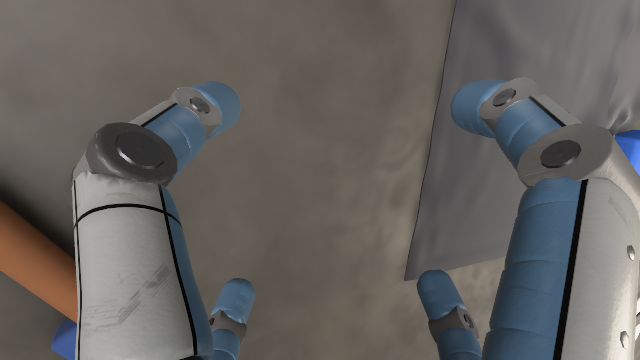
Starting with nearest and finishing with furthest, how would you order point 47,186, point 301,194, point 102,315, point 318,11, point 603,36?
1. point 102,315
2. point 47,186
3. point 318,11
4. point 301,194
5. point 603,36

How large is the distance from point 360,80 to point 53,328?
0.215 metres

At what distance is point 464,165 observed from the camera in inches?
10.33

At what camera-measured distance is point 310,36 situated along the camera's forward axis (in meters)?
0.179

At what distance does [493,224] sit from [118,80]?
310 mm

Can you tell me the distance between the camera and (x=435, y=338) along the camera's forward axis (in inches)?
4.96

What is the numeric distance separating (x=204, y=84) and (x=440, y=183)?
0.683 ft

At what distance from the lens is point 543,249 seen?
48mm

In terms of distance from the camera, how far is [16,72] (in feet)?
0.434

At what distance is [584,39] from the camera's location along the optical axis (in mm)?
278

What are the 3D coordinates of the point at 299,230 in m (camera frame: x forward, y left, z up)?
(0.214, 0.014, -0.033)

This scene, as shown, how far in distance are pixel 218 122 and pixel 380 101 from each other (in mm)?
145

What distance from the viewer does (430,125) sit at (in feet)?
0.772

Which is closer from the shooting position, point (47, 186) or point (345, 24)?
point (47, 186)

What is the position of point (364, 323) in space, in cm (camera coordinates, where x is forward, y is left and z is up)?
(26.9, -3.7, -11.9)

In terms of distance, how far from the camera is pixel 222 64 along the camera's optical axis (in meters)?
0.164

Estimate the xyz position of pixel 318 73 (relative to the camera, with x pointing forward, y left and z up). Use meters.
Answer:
(0.187, 0.001, 0.061)

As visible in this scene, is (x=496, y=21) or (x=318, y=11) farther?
(x=496, y=21)

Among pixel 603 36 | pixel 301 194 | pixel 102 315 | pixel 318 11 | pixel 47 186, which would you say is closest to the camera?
pixel 102 315

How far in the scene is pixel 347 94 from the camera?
0.199 meters

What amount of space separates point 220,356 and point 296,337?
0.136 metres

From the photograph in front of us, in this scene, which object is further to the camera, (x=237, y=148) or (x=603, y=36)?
(x=603, y=36)

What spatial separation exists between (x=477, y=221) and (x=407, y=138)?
0.121m
